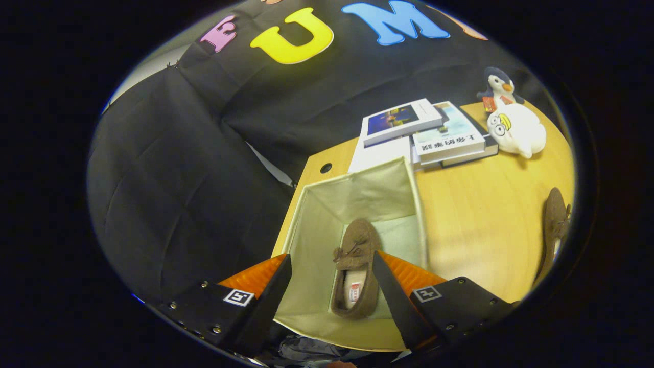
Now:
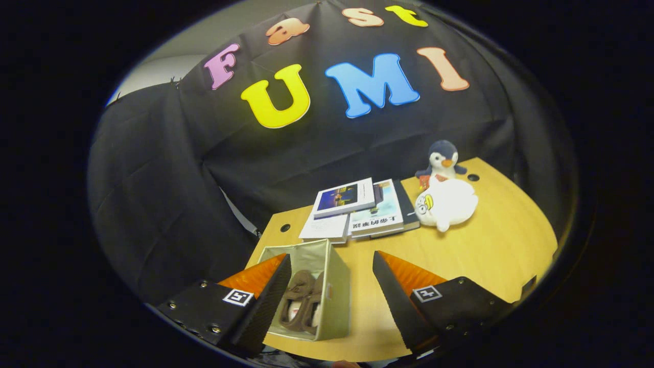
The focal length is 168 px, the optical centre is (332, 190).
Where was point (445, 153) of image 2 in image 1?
[502, 77]
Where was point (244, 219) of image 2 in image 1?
[276, 169]
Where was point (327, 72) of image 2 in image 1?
[344, 10]
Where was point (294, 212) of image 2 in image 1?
[335, 149]
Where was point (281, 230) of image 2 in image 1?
[321, 171]
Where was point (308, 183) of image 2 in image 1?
[348, 115]
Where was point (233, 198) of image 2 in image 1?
[261, 150]
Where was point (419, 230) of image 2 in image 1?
[498, 157]
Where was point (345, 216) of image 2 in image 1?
[407, 139]
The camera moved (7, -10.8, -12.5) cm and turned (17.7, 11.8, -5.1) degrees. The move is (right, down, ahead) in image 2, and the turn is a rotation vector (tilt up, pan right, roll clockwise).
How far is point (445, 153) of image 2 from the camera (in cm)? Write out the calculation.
In image 1: (502, 77)
Lens distortion: too large to triangulate
Depth by eye ~ 42.8 cm
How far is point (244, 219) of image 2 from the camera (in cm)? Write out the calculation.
In image 1: (276, 169)
Lens distortion: too large to triangulate
Depth by eye ~ 109.1 cm
